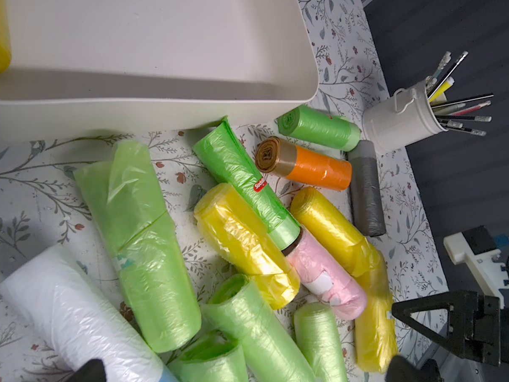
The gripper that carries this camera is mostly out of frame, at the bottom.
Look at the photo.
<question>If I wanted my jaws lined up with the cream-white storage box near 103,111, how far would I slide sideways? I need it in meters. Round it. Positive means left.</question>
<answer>+0.10</answer>
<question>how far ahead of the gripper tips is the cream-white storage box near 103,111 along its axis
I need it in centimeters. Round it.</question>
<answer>15</answer>
